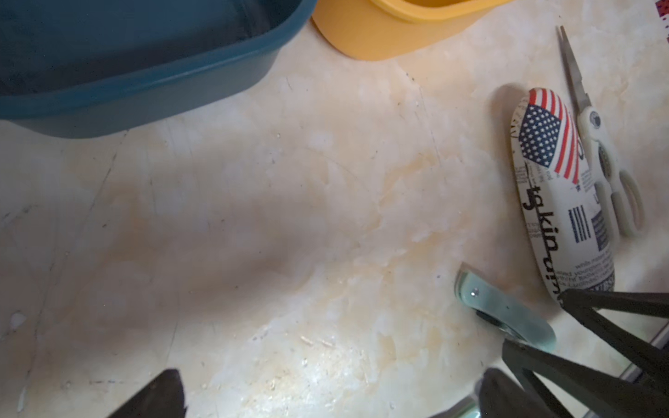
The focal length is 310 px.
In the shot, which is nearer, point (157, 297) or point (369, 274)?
point (157, 297)

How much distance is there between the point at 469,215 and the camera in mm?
235

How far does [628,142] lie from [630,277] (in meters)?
0.13

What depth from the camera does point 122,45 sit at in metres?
0.16

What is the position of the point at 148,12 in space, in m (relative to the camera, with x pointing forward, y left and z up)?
(0.165, 0.101, 0.099)

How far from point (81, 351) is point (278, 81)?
169mm

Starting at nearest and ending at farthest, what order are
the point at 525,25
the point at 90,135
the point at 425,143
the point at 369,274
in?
the point at 90,135 < the point at 369,274 < the point at 425,143 < the point at 525,25

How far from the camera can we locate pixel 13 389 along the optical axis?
134 millimetres

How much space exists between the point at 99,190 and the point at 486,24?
299 millimetres

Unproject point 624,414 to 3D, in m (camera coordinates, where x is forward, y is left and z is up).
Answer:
(0.134, -0.124, -0.083)

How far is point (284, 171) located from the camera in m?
0.19

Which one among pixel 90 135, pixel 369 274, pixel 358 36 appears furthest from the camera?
pixel 369 274

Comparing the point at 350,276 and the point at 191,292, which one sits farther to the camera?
the point at 350,276

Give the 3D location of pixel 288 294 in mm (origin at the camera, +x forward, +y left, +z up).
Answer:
(181, 27, -47)

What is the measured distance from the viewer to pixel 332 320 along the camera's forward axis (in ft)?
0.62

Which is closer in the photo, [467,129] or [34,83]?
[34,83]

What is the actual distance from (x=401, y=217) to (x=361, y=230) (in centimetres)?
3.2

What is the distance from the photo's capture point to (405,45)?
19.1cm

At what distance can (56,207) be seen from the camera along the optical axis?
0.14 meters

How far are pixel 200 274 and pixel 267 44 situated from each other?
0.371 ft

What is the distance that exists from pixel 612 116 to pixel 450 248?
238 millimetres

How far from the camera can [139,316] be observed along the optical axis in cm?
15.4

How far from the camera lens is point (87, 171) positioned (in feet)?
0.50
